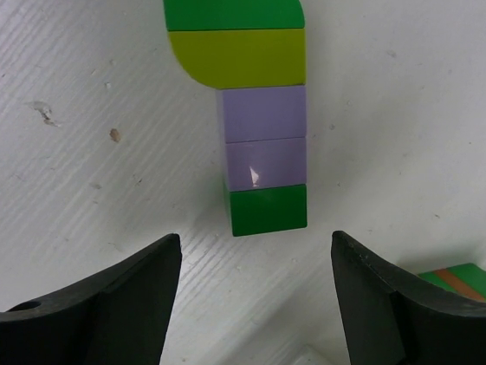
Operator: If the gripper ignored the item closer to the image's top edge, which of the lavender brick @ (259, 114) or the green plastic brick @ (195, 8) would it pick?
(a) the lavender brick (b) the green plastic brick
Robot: a
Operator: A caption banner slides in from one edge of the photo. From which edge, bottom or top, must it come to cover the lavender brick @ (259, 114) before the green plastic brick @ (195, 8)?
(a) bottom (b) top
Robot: a
